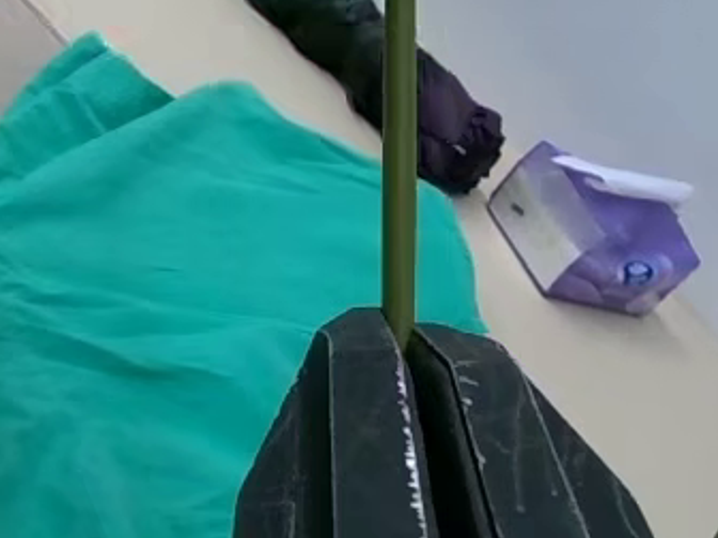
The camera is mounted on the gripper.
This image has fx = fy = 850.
In the depth comparison of the spot at (182, 415) and the spot at (691, 255), the closer one is the spot at (182, 415).
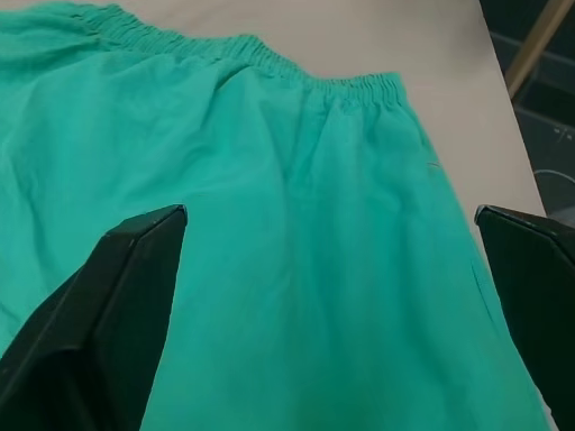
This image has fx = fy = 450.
In the depth comparison of the spot at (245, 308) and the spot at (520, 140), the closer one is the spot at (245, 308).
